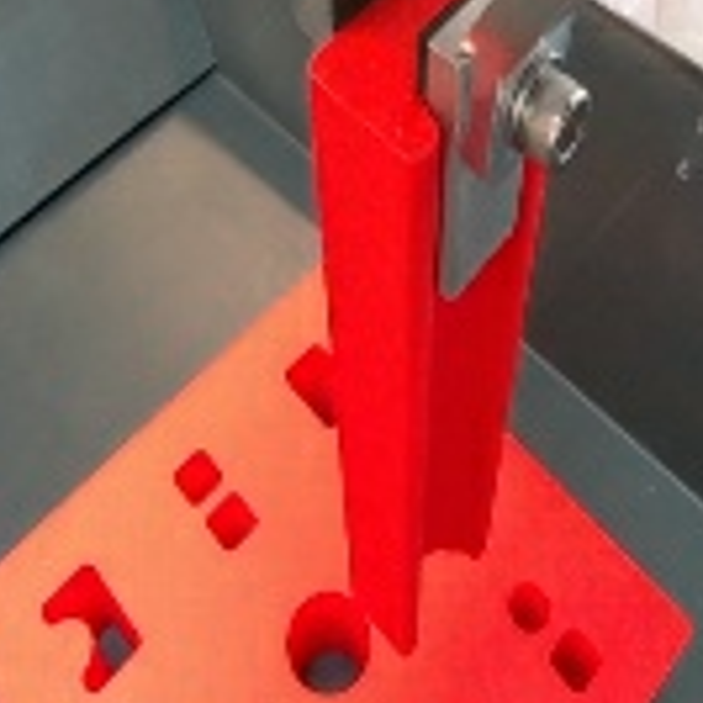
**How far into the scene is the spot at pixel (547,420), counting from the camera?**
Approx. 458 mm

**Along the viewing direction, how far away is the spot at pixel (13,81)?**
Approx. 514 mm

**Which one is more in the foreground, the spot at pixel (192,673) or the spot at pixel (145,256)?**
The spot at pixel (192,673)

